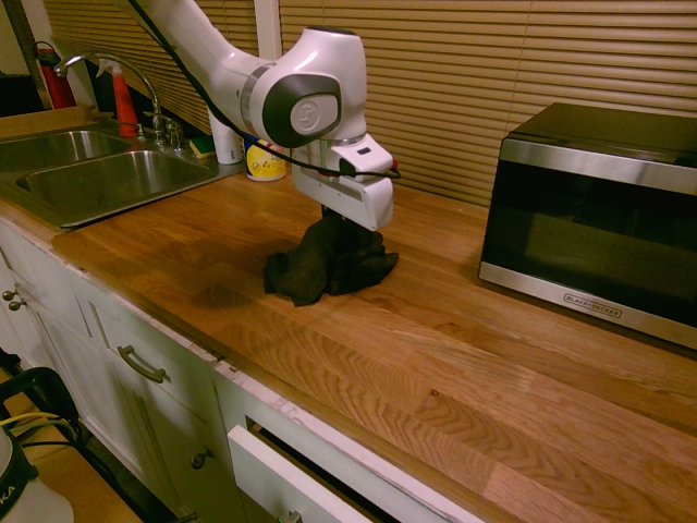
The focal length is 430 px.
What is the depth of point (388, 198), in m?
0.606
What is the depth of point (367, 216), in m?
0.615
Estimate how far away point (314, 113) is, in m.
0.510
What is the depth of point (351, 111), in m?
0.567
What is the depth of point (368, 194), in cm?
58.4
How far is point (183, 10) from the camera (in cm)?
47.4
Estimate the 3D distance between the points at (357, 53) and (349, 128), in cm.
9.0
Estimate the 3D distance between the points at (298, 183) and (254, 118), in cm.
21.6
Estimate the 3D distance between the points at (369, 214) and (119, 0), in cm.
36.4
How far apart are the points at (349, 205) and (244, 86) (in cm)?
21.7
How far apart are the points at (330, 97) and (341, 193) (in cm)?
15.7
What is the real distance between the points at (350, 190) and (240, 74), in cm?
20.8
